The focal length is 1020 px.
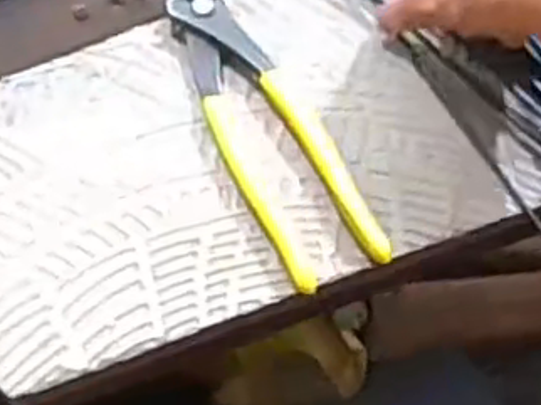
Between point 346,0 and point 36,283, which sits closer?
point 36,283

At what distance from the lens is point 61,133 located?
469 millimetres

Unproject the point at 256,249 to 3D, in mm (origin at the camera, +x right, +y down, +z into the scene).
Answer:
(-6, 21, 444)

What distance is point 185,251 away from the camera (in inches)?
17.43

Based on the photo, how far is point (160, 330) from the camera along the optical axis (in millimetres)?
423

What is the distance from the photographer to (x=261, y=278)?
43.8 centimetres

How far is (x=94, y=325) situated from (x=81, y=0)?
0.16 m

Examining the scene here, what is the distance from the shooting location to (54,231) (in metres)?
0.44

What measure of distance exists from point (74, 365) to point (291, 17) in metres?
0.21

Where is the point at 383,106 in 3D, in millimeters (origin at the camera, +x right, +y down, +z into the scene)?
(54, -46, 492)

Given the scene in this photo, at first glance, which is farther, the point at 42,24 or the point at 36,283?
the point at 42,24

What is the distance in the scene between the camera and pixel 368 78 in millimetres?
500

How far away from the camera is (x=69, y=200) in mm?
451

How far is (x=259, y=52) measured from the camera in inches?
19.26

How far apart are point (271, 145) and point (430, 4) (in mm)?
97

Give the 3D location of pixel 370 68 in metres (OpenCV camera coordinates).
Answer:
(0.049, -0.066, 0.503)

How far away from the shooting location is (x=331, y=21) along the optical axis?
51.6 cm

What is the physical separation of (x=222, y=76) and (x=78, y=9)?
0.08 meters

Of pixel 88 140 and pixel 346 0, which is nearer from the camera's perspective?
pixel 88 140

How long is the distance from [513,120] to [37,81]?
22.8 cm

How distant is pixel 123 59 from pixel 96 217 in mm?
90
